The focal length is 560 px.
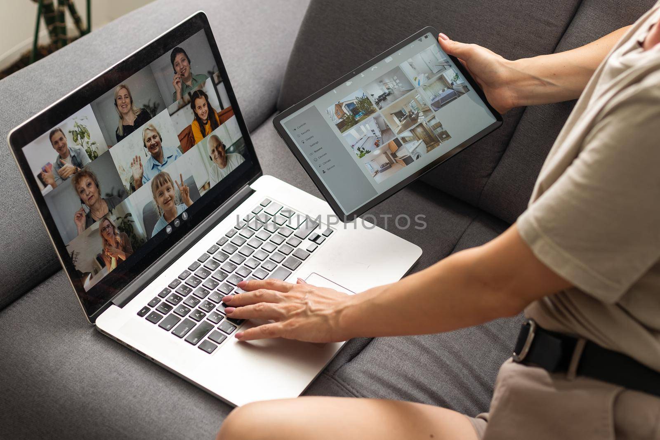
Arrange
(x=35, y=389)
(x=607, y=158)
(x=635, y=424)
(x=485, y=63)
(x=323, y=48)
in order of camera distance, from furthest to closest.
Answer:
1. (x=323, y=48)
2. (x=485, y=63)
3. (x=35, y=389)
4. (x=635, y=424)
5. (x=607, y=158)

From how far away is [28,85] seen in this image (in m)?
1.10

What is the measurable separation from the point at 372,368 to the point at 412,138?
42 centimetres

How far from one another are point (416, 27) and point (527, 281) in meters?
0.73

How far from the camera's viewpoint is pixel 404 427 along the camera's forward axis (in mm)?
736

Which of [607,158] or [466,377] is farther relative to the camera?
[466,377]

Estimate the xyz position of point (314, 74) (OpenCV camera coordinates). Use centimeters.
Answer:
(-4, -34, 128)

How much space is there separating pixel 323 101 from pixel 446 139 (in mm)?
241

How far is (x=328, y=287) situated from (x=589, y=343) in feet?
1.43

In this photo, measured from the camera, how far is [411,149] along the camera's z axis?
103 cm

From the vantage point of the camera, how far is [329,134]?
1008 millimetres

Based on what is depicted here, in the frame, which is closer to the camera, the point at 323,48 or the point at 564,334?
the point at 564,334

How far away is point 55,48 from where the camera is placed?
6.44 feet

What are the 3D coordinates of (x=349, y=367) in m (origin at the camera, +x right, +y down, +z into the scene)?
(0.03, 0.24, 0.89)

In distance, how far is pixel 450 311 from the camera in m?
0.67

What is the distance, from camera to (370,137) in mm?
1016

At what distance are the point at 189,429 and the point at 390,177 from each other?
1.78ft

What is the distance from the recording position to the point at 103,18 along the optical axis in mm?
2596

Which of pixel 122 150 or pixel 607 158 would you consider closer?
pixel 607 158

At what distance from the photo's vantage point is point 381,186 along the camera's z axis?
103cm

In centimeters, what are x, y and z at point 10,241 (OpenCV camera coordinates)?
(-55, 4, 95)

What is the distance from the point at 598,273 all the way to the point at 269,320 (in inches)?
19.6

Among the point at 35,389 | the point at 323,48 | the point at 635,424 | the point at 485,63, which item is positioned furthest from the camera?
the point at 323,48
